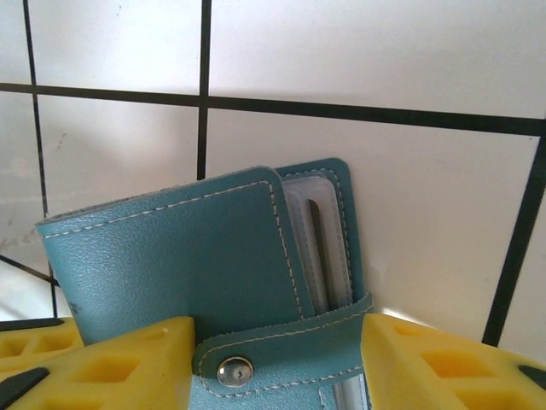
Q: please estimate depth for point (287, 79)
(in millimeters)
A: about 103 mm
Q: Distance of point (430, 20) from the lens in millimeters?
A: about 83 mm
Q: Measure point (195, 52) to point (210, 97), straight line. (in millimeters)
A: about 16 mm
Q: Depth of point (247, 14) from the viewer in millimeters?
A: about 104 mm
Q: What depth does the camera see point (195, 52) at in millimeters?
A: about 115 mm
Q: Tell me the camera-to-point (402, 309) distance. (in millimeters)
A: about 101 mm
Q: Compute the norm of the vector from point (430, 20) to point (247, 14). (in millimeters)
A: about 53 mm
